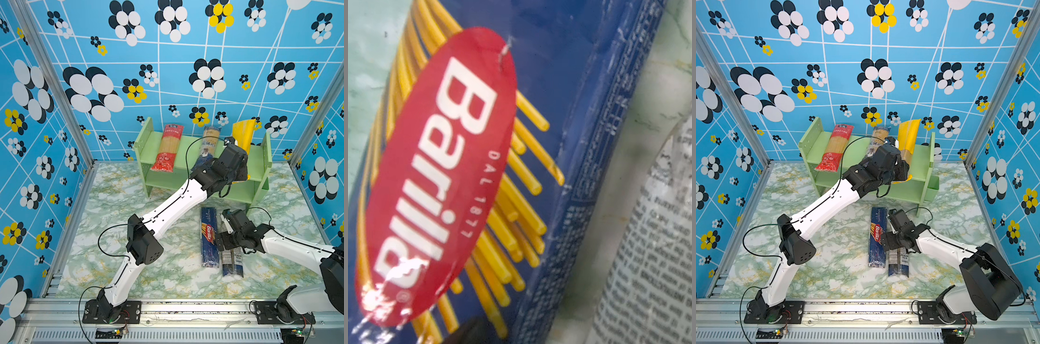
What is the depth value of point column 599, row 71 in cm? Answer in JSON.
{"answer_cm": 8.9}
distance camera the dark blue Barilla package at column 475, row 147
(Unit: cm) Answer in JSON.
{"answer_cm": 9.9}
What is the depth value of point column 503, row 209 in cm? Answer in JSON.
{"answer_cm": 9.9}
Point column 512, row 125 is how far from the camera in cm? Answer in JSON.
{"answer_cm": 9.6}
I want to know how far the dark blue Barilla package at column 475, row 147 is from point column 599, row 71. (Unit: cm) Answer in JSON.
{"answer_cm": 4.1}
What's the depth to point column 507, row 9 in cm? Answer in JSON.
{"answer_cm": 9.5}
